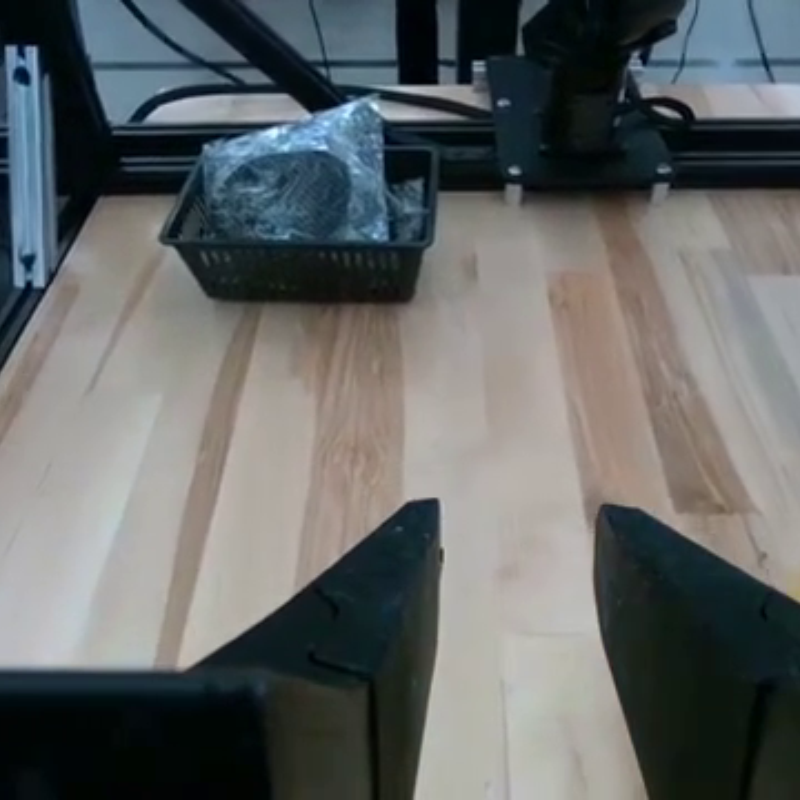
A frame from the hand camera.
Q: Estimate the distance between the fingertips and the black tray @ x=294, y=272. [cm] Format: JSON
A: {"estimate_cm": 34.5}
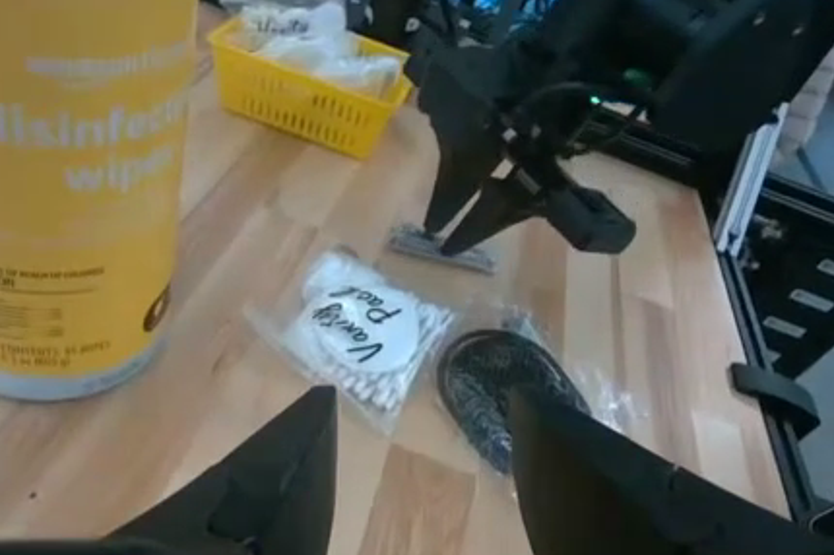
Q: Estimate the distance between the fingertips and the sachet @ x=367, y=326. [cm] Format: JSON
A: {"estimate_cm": 22.7}
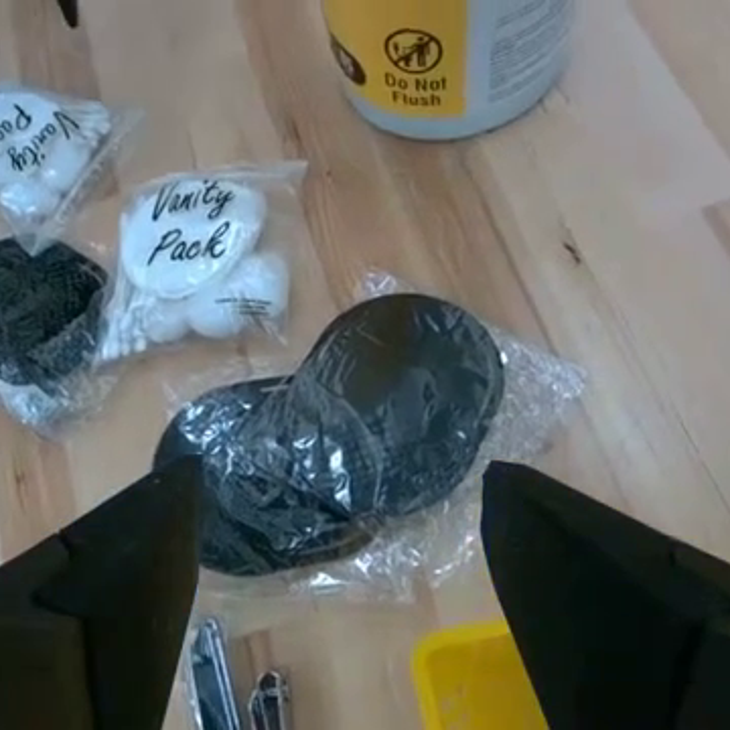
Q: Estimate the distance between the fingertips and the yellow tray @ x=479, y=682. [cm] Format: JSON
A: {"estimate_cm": 16.0}
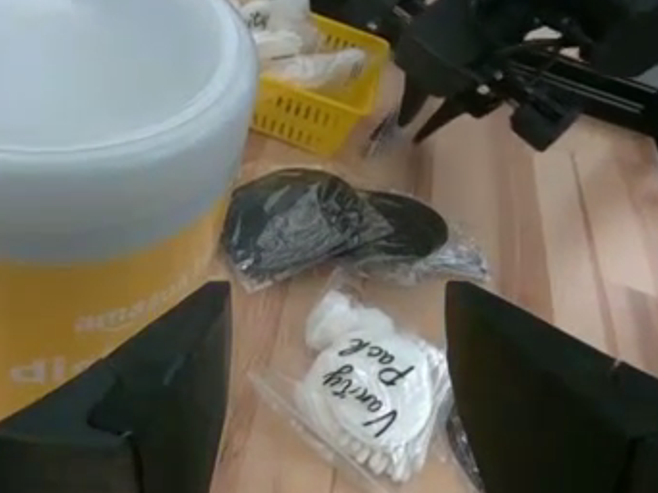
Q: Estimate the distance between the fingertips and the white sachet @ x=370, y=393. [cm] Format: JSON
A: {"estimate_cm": 21.9}
